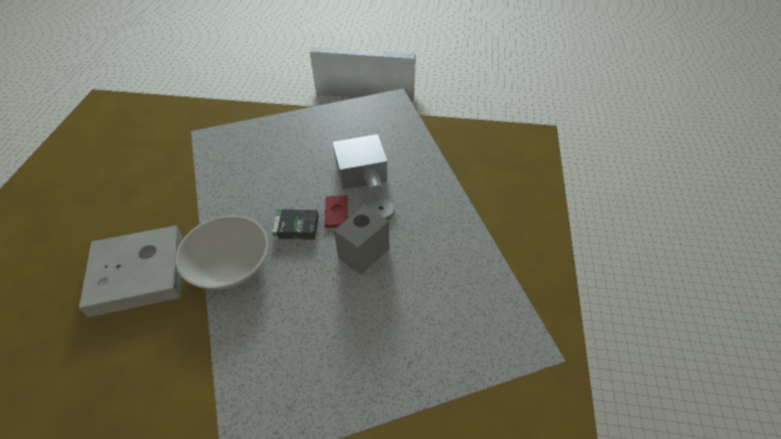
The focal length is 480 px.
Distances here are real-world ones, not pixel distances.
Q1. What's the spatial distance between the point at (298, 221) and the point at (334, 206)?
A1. 3 inches

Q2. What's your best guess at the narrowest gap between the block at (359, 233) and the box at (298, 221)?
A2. 2 inches

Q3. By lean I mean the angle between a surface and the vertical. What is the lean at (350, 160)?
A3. 89 degrees

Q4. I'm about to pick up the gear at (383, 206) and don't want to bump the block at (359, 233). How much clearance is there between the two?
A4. 1 inch

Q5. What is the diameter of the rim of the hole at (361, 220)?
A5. 1 inch

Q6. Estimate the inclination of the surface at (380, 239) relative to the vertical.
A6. 0 degrees

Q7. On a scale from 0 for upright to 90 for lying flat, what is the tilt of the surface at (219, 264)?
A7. 90 degrees

